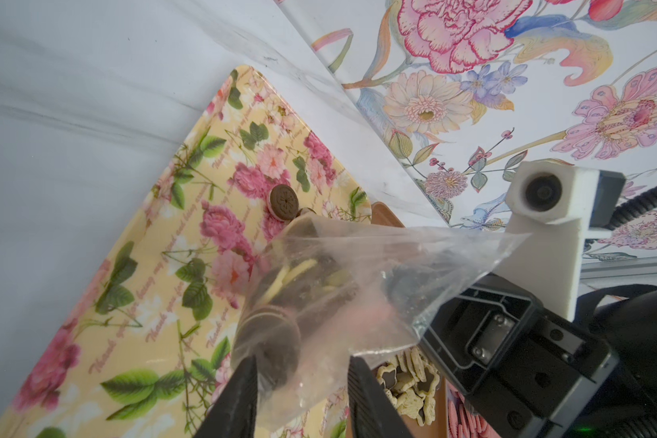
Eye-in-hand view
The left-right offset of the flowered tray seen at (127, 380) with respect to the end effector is 0.09 metres left.
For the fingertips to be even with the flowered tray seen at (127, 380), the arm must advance 0.03 metres.
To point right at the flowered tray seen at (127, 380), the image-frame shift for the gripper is down.
